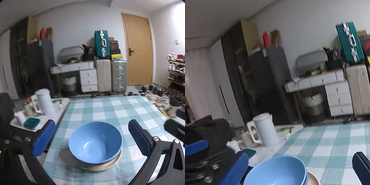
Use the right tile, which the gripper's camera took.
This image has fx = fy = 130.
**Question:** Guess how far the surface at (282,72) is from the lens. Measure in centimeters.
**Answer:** That's 227.5 centimeters.

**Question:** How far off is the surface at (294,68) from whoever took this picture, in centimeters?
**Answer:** It's 243.6 centimeters away.

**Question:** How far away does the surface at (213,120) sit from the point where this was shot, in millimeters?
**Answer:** The camera is 1614 millimeters from the surface at (213,120).

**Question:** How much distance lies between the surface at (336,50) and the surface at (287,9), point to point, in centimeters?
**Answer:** Somewhere around 147.5 centimeters.

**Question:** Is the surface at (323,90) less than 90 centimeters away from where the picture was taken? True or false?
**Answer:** false

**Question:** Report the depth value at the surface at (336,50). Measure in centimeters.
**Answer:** I'd say 157.8 centimeters.

